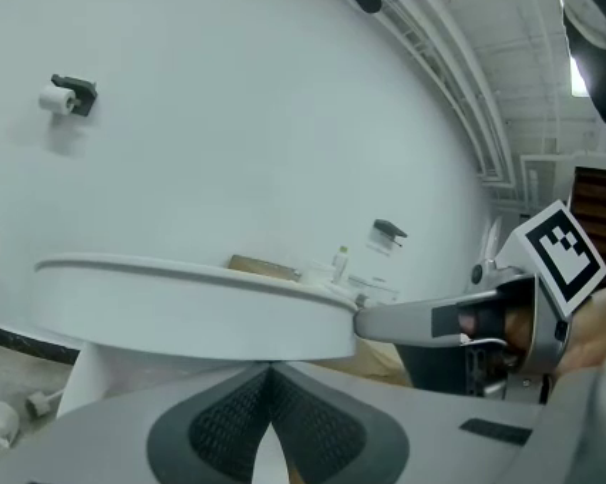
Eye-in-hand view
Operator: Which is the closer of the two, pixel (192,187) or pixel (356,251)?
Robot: Pixel (192,187).
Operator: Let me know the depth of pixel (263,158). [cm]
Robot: 90.0 cm.
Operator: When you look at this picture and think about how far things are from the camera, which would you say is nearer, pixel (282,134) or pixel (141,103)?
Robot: Pixel (141,103).
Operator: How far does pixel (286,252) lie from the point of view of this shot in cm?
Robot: 103.5 cm.
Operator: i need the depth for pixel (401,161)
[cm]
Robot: 148.6 cm.
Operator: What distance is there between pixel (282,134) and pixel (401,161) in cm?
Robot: 97.8 cm.
